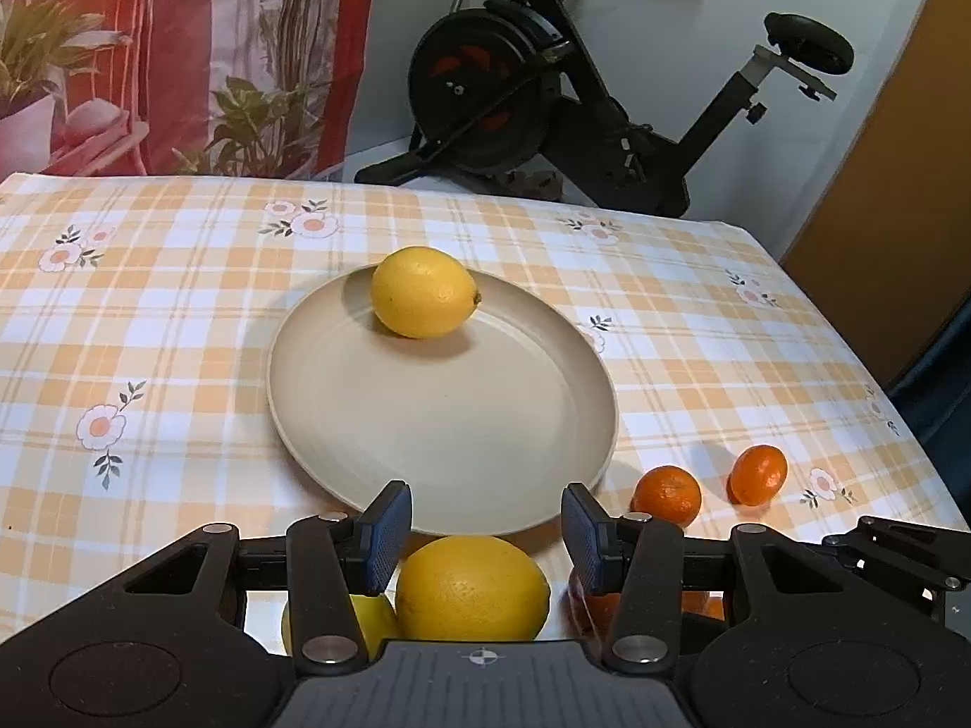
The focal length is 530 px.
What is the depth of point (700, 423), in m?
0.35
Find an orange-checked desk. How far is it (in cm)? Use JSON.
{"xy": [144, 330], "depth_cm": 28.3}
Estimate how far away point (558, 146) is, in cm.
126.7
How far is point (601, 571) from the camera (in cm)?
10.4
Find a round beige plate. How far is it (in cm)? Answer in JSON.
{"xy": [440, 414], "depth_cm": 29.6}
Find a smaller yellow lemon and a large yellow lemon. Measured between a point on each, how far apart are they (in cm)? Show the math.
Smaller yellow lemon: at (423, 292), depth ≈ 29.6 cm
Large yellow lemon: at (471, 590), depth ≈ 18.2 cm
Offset across the image ≈ 12.8 cm
Depth offset = 29.6 − 18.2 = 11.4 cm
Straight-line distance = √(offset across the image² + depth offset²) = √(12.8² + 11.4²) = 17.1 cm
